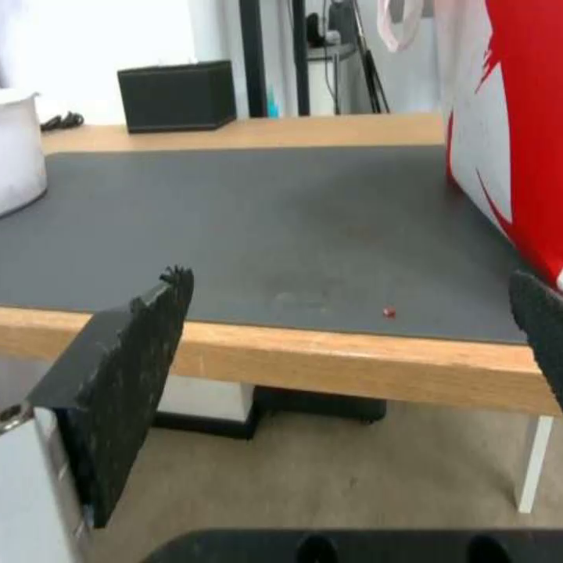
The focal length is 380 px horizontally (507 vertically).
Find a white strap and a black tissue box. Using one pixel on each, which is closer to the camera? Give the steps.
White strap: pixel (397, 41), depth ≈ 28.0 cm
Black tissue box: pixel (184, 96), depth ≈ 76.8 cm
Comparison: 28.0 < 76.8
Closer to the camera: white strap
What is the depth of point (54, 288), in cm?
32.0
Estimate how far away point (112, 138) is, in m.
0.789
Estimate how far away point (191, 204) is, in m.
0.446
